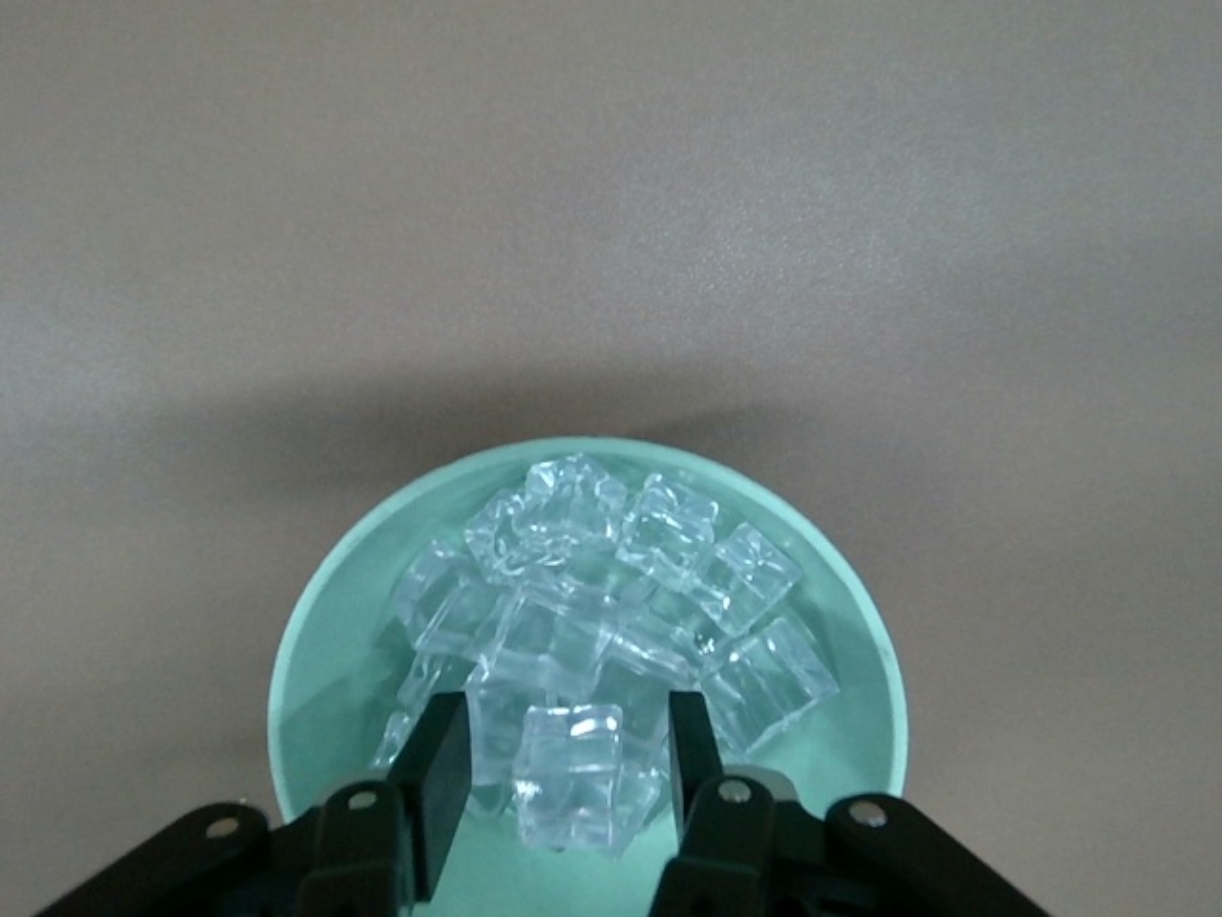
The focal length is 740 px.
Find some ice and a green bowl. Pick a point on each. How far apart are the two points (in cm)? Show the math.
Ice: pixel (745, 574), depth ≈ 17.9 cm
Green bowl: pixel (340, 660), depth ≈ 17.0 cm
Difference in the image plane ≈ 9.7 cm
Depth difference = 17.9 - 17.0 = 0.9 cm
Distance = sqrt(difference in the image plane^2 + depth difference^2) = sqrt(9.7^2 + 0.9^2) = 9.7 cm
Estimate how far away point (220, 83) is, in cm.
18.8
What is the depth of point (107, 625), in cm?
21.3
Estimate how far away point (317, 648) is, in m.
0.163
